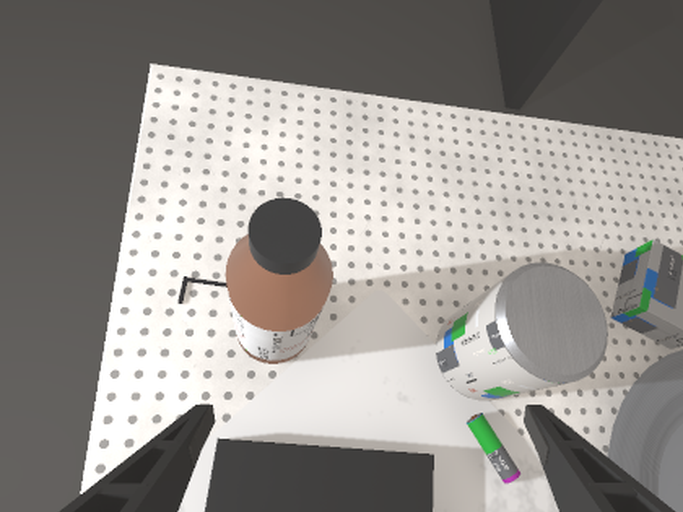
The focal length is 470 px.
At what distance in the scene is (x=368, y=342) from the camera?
35.6 cm

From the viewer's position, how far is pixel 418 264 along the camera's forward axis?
388mm

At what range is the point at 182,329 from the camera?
1.115 feet

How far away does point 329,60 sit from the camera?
1.696 meters

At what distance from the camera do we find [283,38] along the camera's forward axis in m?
1.701

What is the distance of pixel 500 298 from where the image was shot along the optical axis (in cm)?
26.7

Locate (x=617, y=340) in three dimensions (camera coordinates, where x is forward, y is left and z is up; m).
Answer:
(0.390, -0.243, -0.075)

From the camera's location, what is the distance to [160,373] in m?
0.326

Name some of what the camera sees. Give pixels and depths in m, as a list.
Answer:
- can [524, 335]: 0.258 m
- hex key [195, 280]: 0.352 m
- battery [493, 447]: 0.325 m
- bottle [282, 285]: 0.214 m

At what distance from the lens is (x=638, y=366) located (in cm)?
38.3
